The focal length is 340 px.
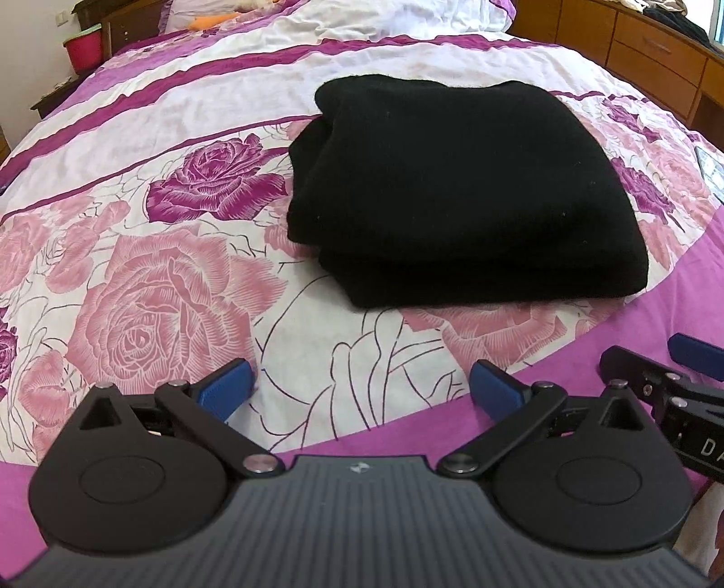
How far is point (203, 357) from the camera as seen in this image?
0.15 m

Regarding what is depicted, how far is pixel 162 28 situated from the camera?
3.924 ft

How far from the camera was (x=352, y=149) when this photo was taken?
150 millimetres

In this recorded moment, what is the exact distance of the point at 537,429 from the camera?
0.234 feet

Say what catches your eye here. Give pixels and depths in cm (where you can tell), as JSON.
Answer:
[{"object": "black garment", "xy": [461, 194], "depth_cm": 14.8}, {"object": "red bucket", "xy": [84, 49]}, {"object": "flowered bedspread", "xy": [158, 279], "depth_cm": 17.6}]

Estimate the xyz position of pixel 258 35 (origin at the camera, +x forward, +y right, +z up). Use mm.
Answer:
(585, -233, 558)

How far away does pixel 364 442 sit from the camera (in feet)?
0.42

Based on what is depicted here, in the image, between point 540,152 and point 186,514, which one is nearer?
point 186,514

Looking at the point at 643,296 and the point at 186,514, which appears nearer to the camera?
the point at 186,514

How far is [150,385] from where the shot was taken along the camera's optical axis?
0.447 feet

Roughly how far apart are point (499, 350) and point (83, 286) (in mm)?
260

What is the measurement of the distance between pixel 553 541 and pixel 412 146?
165mm

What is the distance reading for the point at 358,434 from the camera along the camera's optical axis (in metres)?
0.13

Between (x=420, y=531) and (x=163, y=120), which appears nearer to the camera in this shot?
(x=420, y=531)

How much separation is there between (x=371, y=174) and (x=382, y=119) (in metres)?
0.04

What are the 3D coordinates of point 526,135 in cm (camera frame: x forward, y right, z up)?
(16.8, 9.7, 8.7)

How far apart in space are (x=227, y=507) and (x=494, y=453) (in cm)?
5.4

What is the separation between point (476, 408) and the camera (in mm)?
137
